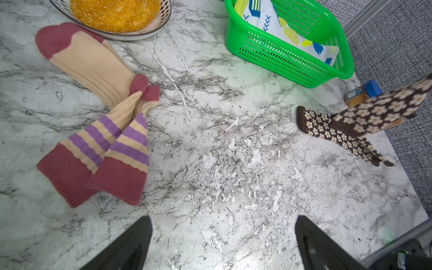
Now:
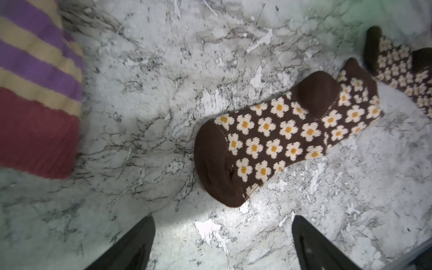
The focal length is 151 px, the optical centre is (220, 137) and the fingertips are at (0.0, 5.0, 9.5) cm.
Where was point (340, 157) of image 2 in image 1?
[292, 186]
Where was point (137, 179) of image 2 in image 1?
[170, 205]
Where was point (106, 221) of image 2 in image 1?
[154, 229]
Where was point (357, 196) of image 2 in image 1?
[309, 213]
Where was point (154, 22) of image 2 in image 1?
[178, 124]
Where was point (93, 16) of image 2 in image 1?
[151, 126]
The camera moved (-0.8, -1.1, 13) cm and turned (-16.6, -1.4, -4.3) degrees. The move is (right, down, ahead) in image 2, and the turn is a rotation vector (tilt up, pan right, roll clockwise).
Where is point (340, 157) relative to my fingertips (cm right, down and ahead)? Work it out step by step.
In image 1: (292, 186)
Lens distortion: small
Corrected for the turn = (292, 186) rotated by (16.6, 1.4, 4.3) degrees = (290, 146)
Parallax in x = 290 − 340 = -50 px
Pixels from centre = 290 − 220 = 70 px
Depth = (focal length × move right − pixels from centre × move ahead) / parallax = (151 × (-0.8) − 70 × 13) / (-50) = (-120.8 − 910) / (-50) = -1030.8 / (-50) = 20.6 cm
Right of the camera = (x − centre x) × depth / focal length = (340 − 220) × 20.6 / 151 = 16.4 cm
Down from the camera = (y − centre y) × depth / focal length = (157 − 137) × 20.6 / 151 = 2.7 cm
Offset = (right, down, depth) − fingertips = (16.4, 2.7, 20.6) − (0.0, 5.0, 9.5) = (16.4, -2.3, 11.1) cm
Between the fingers? no
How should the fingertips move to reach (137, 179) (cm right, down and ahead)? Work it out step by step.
In image 1: (170, 205)
Lens distortion: small
Corrected for the turn = (170, 205) rotated by (16.6, 1.4, 4.3) degrees = (175, 154)
Parallax in x = 175 − 137 = 38 px
Pixels from centre = 175 − 220 = -45 px
Depth = (focal length × move right − pixels from centre × move ahead) / parallax = (151 × (-0.8) − (-45) × 13) / 38 = (-120.8 − (-585)) / 38 = 464.2 / 38 = 12.2 cm
Right of the camera ≈ -6.7 cm
Down from the camera ≈ 3.2 cm
Offset = (right, down, depth) − fingertips = (-6.7, 3.2, 12.2) − (0.0, 5.0, 9.5) = (-6.7, -1.8, 2.7) cm
Between the fingers? no
